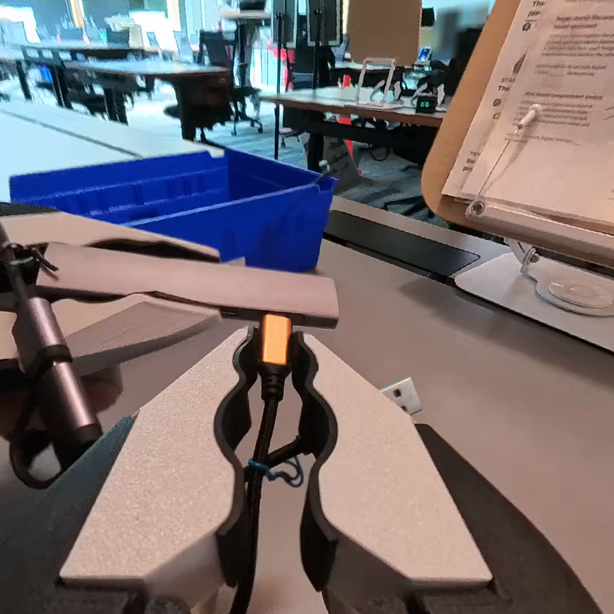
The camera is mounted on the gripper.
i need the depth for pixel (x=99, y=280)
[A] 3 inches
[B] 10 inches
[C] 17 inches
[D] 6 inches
D
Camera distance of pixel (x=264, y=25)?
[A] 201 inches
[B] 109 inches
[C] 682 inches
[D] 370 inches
A
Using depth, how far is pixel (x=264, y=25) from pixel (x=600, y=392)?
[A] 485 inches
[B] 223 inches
B
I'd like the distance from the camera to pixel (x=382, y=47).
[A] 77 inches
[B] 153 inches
A
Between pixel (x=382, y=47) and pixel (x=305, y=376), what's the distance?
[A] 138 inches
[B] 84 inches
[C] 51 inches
B
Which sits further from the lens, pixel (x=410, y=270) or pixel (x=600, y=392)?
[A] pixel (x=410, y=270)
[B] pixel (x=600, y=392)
A
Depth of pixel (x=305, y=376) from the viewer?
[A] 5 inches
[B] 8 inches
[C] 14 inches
A
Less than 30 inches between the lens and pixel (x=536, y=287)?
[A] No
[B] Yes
B
